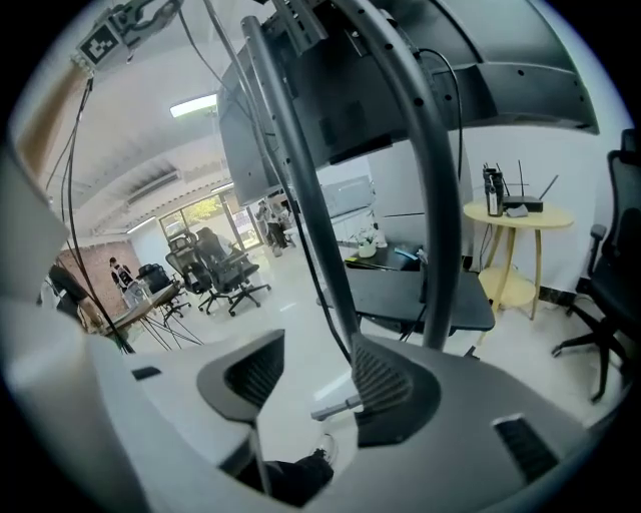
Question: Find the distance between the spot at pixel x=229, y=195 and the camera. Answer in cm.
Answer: 427.2 centimetres

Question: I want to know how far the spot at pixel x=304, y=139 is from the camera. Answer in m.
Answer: 0.240 metres

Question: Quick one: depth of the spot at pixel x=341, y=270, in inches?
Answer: 12.4 inches

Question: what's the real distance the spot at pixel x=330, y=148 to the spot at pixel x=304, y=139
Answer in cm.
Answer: 6.8 centimetres

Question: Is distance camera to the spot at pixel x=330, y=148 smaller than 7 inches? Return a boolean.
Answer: false

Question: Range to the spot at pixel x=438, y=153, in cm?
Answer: 13.0 centimetres

